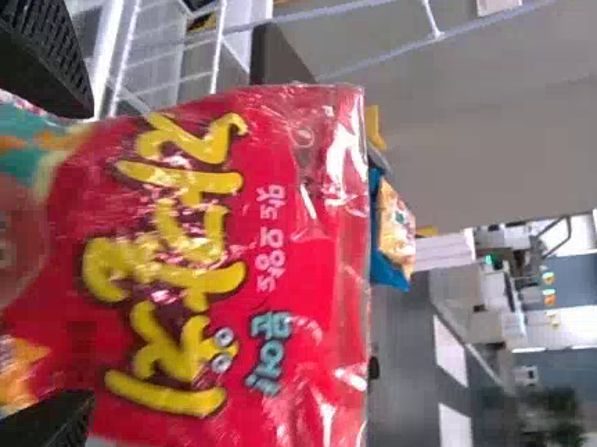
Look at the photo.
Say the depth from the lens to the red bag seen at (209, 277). roughly 7.7 inches
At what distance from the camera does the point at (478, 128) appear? roughly 60.7 inches
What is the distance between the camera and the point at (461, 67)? roughly 59.3 inches
